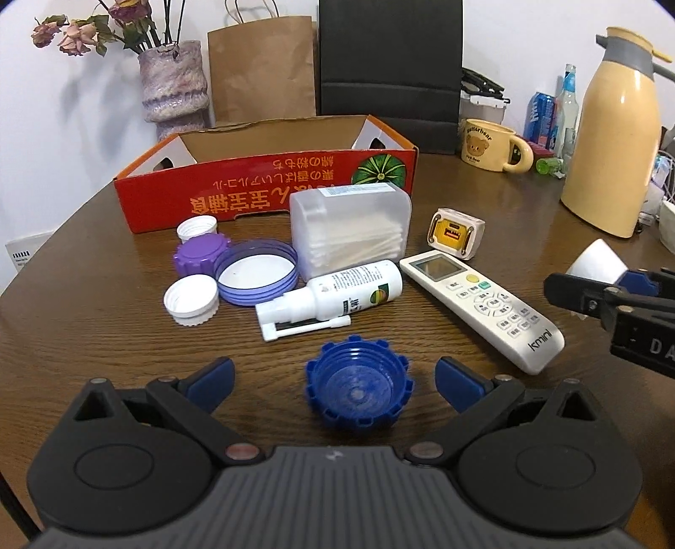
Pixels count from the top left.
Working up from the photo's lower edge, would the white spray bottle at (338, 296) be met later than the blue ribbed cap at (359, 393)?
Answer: yes
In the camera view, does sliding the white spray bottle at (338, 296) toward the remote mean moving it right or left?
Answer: right
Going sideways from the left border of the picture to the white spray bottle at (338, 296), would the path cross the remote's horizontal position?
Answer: no
